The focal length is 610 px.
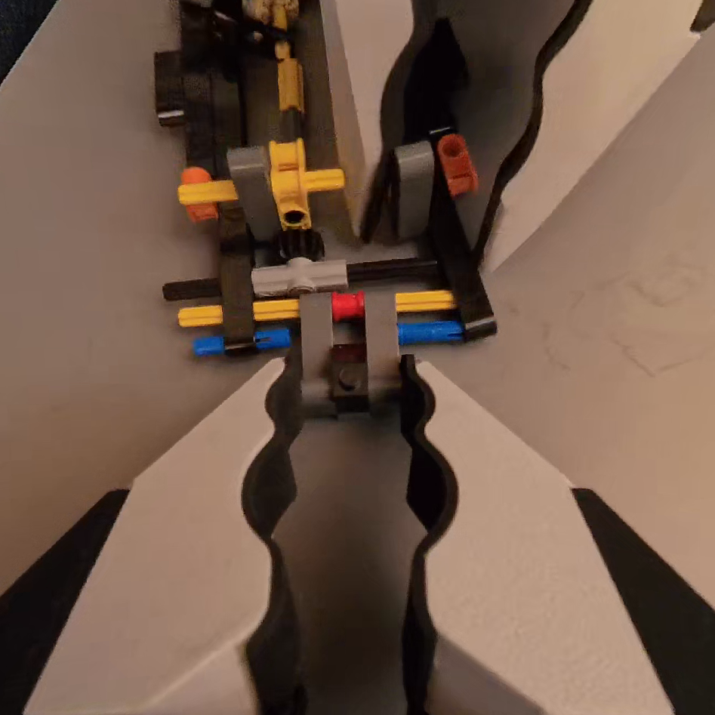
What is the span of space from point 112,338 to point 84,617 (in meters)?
0.110

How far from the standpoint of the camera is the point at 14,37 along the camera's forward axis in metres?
0.267

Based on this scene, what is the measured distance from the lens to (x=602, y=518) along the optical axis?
0.284ft

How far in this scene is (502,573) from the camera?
77 mm

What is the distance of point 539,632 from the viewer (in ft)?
0.224

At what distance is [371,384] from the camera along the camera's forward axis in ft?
0.480

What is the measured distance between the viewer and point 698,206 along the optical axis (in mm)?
166

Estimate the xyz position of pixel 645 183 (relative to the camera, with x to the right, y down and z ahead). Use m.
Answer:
(0.076, -0.044, 0.169)

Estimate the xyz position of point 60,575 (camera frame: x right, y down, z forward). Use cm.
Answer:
(-3.8, 2.9, 7.5)

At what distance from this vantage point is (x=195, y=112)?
6.88 inches

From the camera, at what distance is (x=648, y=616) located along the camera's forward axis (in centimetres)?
7.1

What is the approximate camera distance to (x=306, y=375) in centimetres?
14.9

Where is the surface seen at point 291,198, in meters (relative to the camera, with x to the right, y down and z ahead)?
(-0.016, -0.037, 0.153)
